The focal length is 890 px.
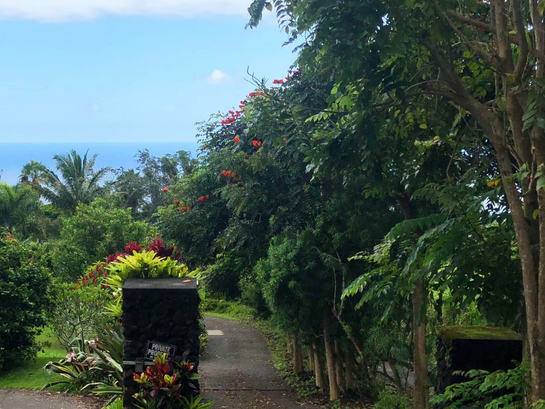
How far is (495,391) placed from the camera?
9.29 m

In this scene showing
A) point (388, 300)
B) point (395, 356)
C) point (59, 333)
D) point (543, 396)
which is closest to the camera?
point (543, 396)

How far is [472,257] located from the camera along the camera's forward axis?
9154mm

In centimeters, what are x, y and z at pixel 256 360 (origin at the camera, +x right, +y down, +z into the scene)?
(-45, 428, 2424)

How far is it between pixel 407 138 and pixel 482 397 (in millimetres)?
3044

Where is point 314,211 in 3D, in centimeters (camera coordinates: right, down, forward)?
(72, 13, 1586)

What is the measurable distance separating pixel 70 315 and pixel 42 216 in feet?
69.7

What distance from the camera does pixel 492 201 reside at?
31.7 ft

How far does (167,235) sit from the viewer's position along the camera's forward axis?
792 inches

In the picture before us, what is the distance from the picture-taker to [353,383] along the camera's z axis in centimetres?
1801

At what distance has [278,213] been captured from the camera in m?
16.5

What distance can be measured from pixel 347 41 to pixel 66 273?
2163 cm

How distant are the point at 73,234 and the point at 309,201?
15.8 meters

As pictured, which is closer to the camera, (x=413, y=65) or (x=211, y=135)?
(x=413, y=65)

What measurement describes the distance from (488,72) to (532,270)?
287 centimetres

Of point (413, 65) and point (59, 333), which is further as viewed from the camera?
point (59, 333)

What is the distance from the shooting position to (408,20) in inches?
350

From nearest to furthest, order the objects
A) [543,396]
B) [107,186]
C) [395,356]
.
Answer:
[543,396], [395,356], [107,186]

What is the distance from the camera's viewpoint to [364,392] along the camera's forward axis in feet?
59.0

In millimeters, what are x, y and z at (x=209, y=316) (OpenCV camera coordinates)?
(-2465, 4392, 34423)

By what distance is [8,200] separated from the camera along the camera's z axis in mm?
37697

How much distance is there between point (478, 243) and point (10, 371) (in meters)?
13.8

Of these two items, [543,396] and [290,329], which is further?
[290,329]
